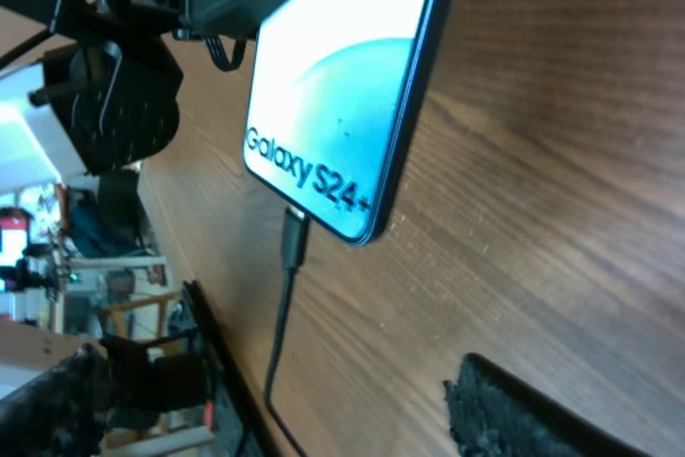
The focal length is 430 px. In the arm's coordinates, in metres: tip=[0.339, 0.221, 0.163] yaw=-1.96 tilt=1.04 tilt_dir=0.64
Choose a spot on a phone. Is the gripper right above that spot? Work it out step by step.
Phone: at (350, 36)
Spot straight below the gripper: (608, 302)
Error right in the image ≈ -0.008 m
Error up in the image ≈ 0.085 m
Image right, in the arm's axes = (cos(yaw), sin(yaw)) = (cos(-1.96), sin(-1.96)) = (-0.379, -0.925)
Image up, in the arm's axes = (-sin(yaw), cos(yaw)) = (0.925, -0.379)
Move = error right · image right + error up · image up = -0.008 · (-0.379, -0.925) + 0.085 · (0.925, -0.379) = (0.082, -0.025) m
New position = tip + move = (0.339, 0.221) + (0.082, -0.025) = (0.421, 0.196) m
Distance to move = √(0.082² + (-0.025)²) = 0.086 m
Lined up (within 0.02 m)? 0.086 ≥ 0.02, so no
